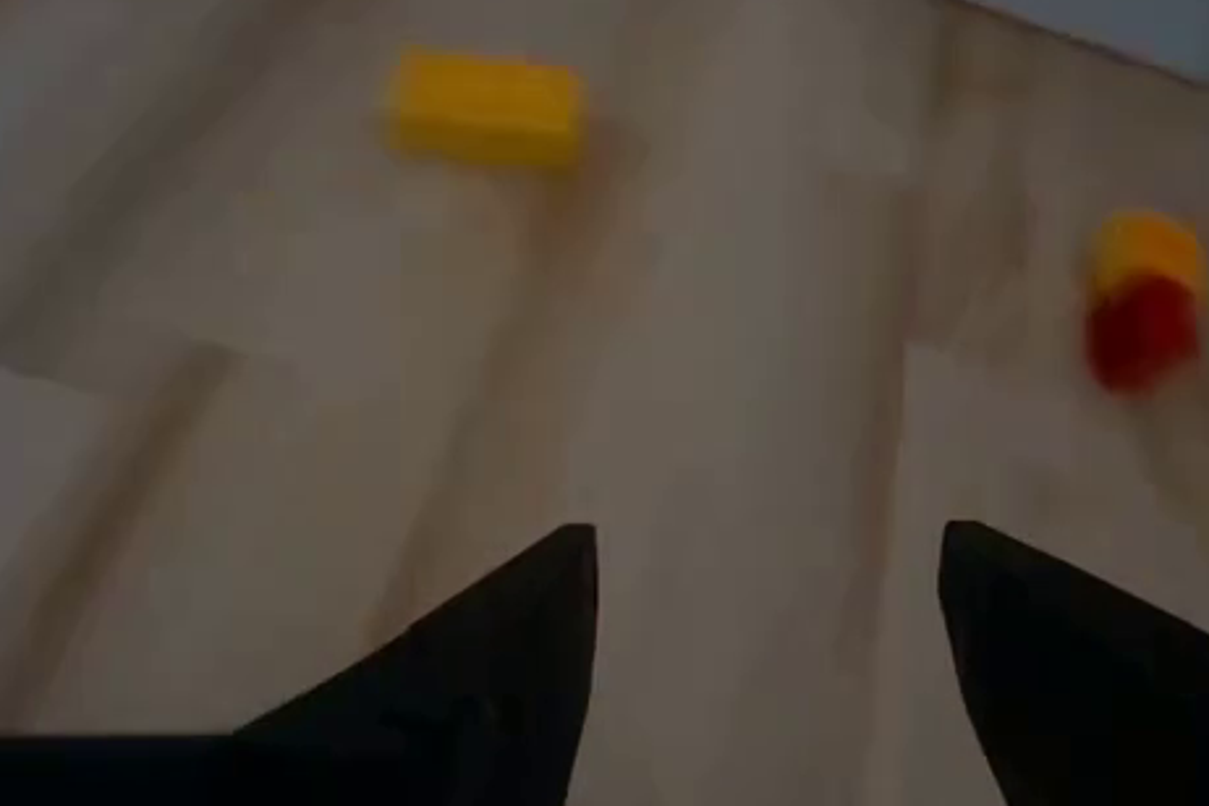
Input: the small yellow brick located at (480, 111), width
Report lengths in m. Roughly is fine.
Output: 0.04
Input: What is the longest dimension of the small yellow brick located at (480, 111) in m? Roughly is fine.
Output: 0.06
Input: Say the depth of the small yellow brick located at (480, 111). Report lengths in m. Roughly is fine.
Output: 0.29
